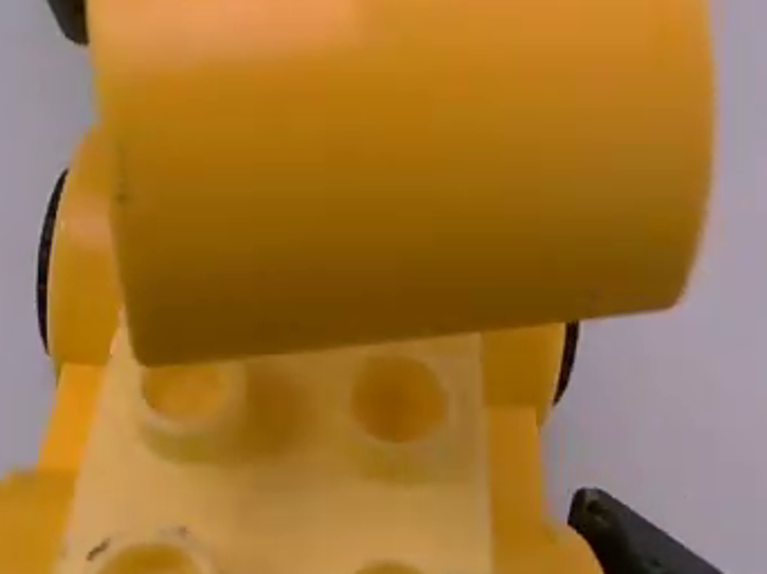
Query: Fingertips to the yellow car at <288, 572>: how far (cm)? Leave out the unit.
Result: 4
